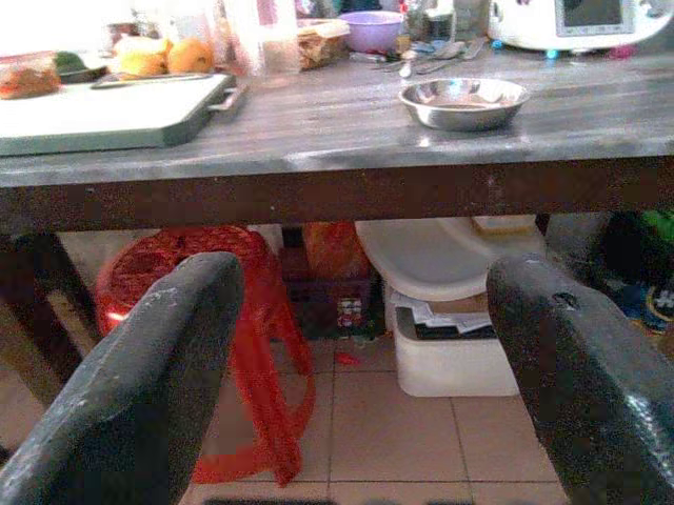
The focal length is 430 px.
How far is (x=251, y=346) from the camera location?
672mm

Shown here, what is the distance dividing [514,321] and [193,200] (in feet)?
1.327

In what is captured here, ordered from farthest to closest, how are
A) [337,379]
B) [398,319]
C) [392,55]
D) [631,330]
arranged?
1. [337,379]
2. [398,319]
3. [392,55]
4. [631,330]

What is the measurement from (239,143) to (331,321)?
0.763 m

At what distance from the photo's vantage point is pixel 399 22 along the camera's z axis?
771mm

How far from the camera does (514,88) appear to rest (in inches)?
18.19

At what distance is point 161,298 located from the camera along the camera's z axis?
0.240ft

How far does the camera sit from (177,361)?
65mm

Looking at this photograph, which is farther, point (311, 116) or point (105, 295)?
point (105, 295)

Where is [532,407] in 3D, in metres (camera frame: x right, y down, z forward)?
(0.036, 0.029, 0.080)

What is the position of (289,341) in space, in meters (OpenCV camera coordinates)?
(-0.114, 0.202, 0.955)

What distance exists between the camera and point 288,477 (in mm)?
852

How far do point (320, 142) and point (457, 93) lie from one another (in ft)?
0.616

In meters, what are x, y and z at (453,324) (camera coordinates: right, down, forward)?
(0.224, 0.147, 0.851)

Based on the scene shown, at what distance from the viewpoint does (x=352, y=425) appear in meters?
0.947

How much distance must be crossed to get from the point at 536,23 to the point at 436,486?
853 mm

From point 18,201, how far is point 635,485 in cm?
55.9

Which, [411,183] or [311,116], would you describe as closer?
[411,183]

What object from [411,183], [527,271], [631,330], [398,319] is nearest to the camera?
[631,330]

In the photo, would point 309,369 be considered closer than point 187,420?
No

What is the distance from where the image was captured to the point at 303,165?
0.414 m

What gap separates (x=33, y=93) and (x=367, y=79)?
0.490 meters

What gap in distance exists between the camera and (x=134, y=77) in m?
0.691
